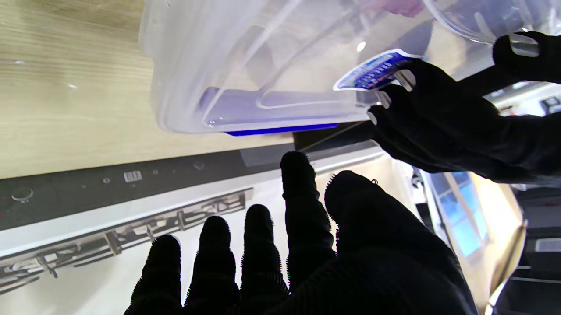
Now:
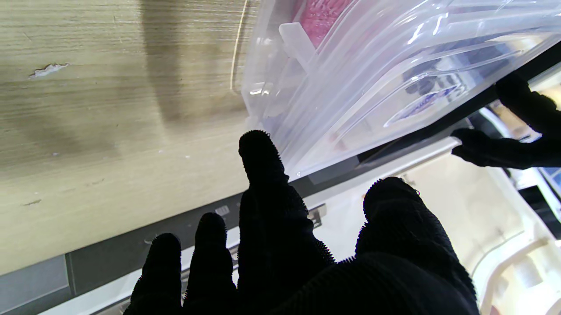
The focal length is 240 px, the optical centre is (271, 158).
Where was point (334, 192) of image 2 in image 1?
[265, 178]
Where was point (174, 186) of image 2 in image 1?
[56, 129]
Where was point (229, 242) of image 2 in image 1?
[134, 214]
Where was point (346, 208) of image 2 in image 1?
[274, 195]
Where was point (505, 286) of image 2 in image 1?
hidden
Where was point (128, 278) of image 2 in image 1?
out of view
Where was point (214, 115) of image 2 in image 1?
[115, 28]
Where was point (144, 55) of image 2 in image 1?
out of view
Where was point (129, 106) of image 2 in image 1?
out of view
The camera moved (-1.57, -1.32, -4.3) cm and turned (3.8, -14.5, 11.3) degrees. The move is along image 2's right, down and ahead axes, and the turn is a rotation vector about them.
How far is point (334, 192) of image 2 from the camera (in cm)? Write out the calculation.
Match in image 1: (265, 178)
Lens distortion: small
Corrected for the turn = (265, 178) rotated by (-3.8, 14.5, -11.3) degrees = (332, 190)
Disparity in x = 332 - 334 = -2 px, too small to triangulate
Depth ≈ 62.9 cm
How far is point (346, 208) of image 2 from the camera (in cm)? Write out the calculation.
Match in image 1: (274, 195)
Lens distortion: small
Corrected for the turn = (274, 195) rotated by (-3.8, 14.5, -11.3) degrees = (346, 206)
Disparity in y = 206 - 208 = -2 px, too small to triangulate
Depth ≈ 63.0 cm
